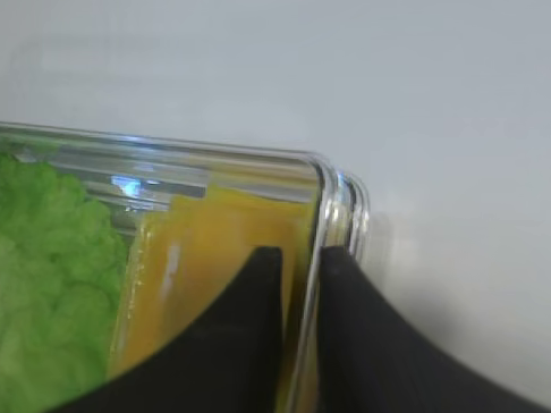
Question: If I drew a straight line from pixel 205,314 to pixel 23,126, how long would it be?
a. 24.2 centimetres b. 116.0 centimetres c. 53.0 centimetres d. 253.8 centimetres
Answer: a

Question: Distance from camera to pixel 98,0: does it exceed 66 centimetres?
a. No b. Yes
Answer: a

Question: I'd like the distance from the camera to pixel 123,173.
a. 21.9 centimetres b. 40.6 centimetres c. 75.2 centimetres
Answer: a

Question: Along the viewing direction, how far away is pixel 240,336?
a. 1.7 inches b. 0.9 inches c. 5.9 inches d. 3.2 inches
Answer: d

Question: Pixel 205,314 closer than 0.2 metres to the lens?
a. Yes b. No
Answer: a

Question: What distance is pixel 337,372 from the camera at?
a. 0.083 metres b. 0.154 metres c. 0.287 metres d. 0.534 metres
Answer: a

